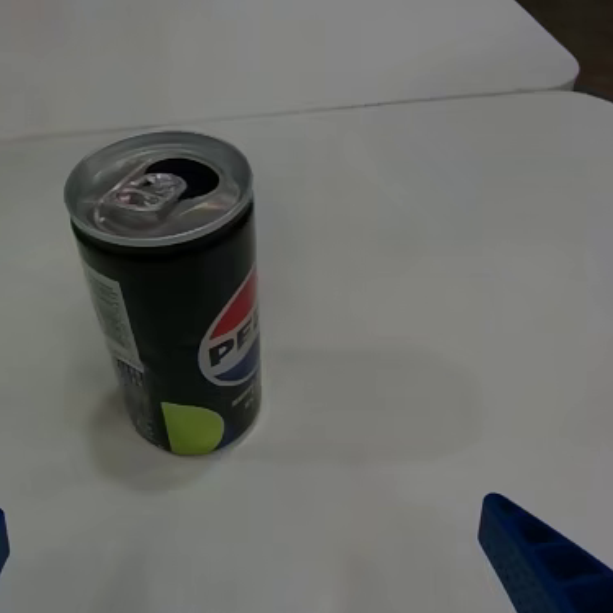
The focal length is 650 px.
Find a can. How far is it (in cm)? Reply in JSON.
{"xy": [167, 293], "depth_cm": 17.4}
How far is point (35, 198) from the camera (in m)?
0.349
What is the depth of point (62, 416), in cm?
25.3
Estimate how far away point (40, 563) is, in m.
0.212
